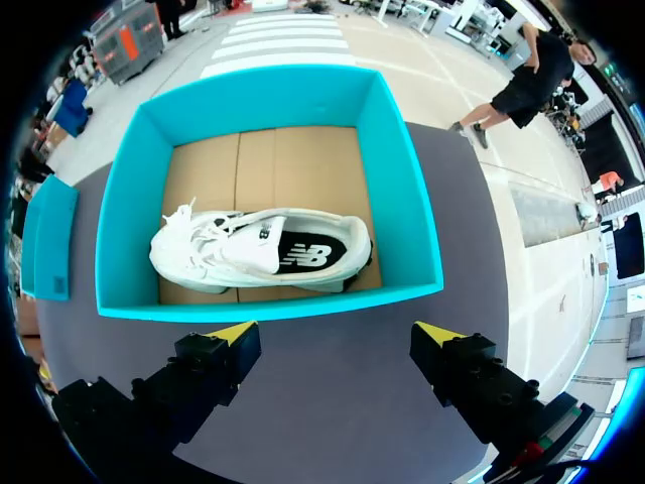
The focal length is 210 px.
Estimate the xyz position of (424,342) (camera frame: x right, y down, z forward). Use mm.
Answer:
(43, 46, 89)

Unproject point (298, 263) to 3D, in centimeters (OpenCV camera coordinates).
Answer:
(-4.5, 1.8, 24.8)

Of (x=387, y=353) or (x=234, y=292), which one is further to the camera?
(x=387, y=353)

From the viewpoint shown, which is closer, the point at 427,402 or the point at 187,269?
the point at 187,269

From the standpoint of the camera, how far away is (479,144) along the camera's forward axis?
1508mm

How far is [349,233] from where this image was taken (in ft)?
0.678

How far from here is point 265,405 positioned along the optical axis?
0.809ft

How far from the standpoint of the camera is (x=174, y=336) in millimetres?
241

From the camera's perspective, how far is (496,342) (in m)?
0.334

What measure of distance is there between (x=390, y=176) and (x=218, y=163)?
0.272m

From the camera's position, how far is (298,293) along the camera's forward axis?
28.4cm

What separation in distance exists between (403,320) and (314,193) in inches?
9.36

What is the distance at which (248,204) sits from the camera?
0.963 feet

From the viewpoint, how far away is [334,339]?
11.17 inches

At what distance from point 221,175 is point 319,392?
37.0 centimetres

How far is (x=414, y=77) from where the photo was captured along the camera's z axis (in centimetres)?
155.9

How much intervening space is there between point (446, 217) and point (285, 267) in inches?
11.74

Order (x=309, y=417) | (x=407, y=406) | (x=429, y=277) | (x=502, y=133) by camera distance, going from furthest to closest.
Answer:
(x=502, y=133)
(x=407, y=406)
(x=309, y=417)
(x=429, y=277)

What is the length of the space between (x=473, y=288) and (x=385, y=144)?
0.988 feet

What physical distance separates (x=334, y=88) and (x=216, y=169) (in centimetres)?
22.5

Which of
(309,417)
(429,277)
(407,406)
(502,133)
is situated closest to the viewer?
(429,277)

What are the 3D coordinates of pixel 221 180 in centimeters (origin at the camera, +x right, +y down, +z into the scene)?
(-18.3, -10.7, 29.1)

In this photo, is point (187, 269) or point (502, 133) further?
point (502, 133)
